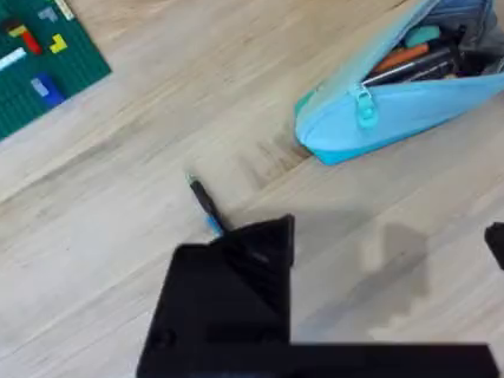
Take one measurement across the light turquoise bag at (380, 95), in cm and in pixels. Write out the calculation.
Real size ≈ 23.0 cm
Endpoints: (305, 145), (496, 20)
Size in pixels = √((496 - 305)² + (145 - 20)²) = 228 px
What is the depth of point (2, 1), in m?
0.466
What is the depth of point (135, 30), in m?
0.473
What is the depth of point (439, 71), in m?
0.445
